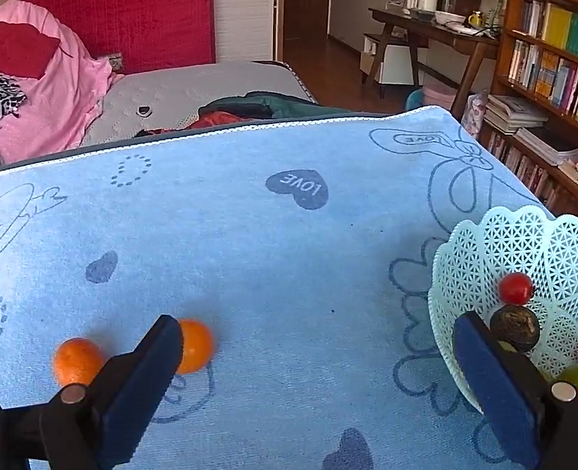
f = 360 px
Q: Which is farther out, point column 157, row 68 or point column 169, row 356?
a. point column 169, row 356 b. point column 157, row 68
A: b
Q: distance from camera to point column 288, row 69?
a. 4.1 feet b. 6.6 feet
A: b
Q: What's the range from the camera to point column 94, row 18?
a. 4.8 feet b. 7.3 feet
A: b
